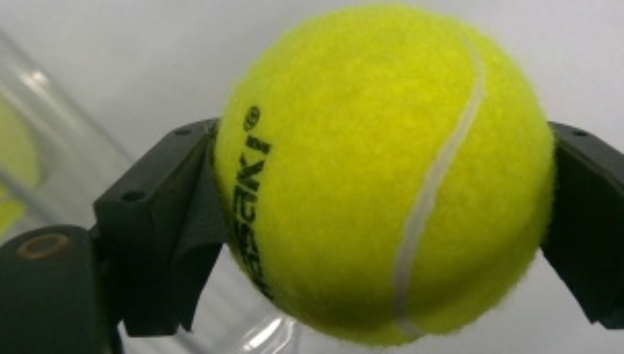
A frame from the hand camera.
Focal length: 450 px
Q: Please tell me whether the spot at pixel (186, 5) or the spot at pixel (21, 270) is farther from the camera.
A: The spot at pixel (186, 5)
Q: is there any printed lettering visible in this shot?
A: Yes, there is black lettering printed on the yellow ball.
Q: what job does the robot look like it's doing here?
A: It looks like a pick-and-place job, with the gripper holding a ball near a clear plastic container.
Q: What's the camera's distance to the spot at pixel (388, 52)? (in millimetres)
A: About 67 mm
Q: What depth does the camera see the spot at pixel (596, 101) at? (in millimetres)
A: About 190 mm
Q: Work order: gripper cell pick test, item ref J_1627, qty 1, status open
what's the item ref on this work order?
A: The item ref is J_1627.
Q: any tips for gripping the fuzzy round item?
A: Grip both sides evenly, moderate force.
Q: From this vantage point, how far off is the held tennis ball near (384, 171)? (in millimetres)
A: About 61 mm
